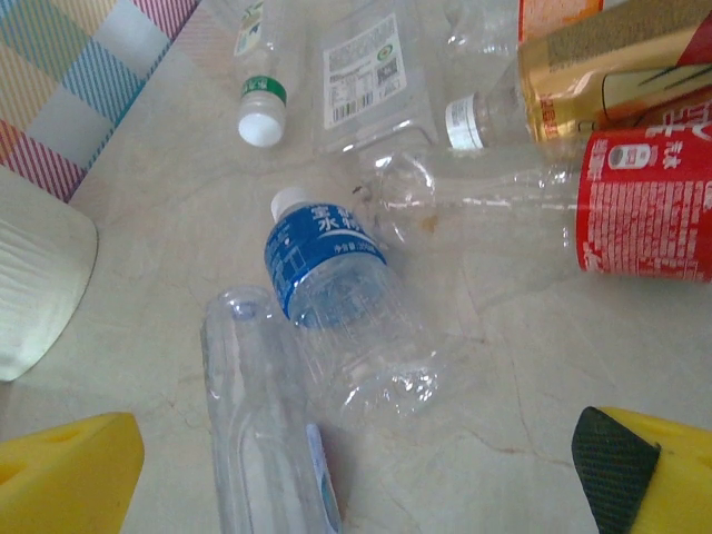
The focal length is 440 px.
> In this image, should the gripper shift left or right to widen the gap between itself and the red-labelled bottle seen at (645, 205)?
left
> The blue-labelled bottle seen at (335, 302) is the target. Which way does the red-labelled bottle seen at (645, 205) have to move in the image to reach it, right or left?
left
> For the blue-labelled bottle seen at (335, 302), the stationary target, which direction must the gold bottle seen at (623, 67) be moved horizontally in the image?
left
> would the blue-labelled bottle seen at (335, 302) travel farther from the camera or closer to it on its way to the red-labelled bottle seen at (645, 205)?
closer
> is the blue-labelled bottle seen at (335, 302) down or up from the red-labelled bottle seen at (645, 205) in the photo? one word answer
down
